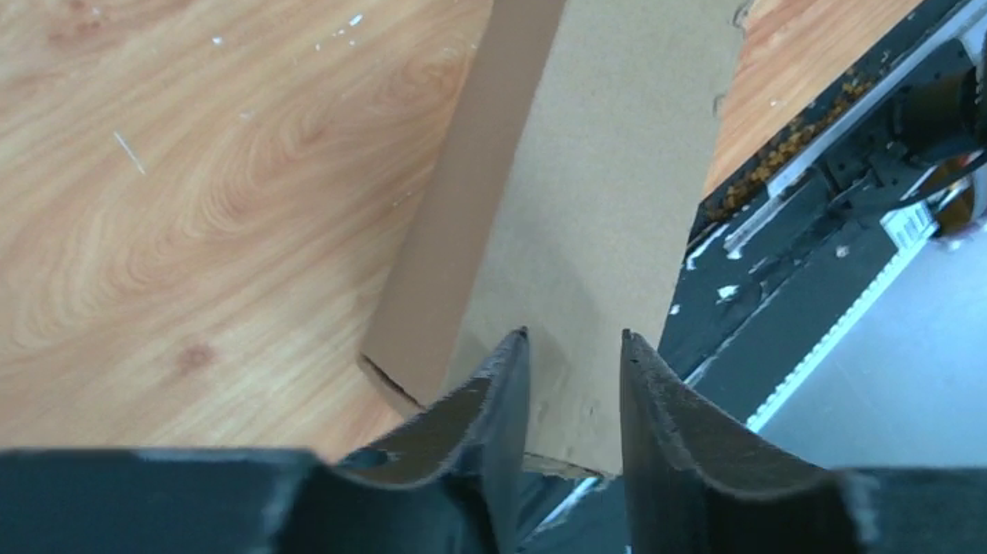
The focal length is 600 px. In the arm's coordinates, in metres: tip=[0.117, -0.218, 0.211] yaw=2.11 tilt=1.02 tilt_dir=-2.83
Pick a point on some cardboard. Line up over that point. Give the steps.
Cardboard: at (546, 241)
Going straight down, the gripper lands at: (546, 341)
Error right in the image ~ -0.001 m
Error up in the image ~ 0.028 m
Image right, in the arm's axes = (cos(yaw), sin(yaw)) = (cos(2.11), sin(2.11)) = (-0.513, 0.858)
Image up, in the arm's axes = (-sin(yaw), cos(yaw)) = (-0.858, -0.513)
Move = error right * image right + error up * image up = -0.001 * (-0.513, 0.858) + 0.028 * (-0.858, -0.513) = (-0.024, -0.015) m
New position = tip + move = (0.117, -0.218) + (-0.024, -0.015) = (0.093, -0.233) m
Distance to move = sqrt((-0.024)**2 + (-0.015)**2) = 0.028 m
Lined up to begin with (within 0.02 m)? 0.028 >= 0.02, so no
